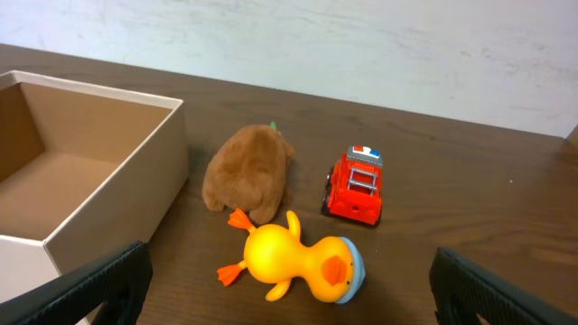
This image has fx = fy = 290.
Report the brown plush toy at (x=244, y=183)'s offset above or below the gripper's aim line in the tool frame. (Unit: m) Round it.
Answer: Down 0.07 metres.
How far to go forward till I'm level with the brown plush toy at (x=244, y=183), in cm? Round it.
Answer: Roughly 18 centimetres.
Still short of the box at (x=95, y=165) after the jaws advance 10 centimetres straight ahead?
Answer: Yep.
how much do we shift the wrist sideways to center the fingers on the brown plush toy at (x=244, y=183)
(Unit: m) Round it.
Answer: Left 0.04 metres.
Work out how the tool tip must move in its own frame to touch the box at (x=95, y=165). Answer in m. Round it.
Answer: Left 0.23 metres, down 0.08 metres, forward 0.24 metres.
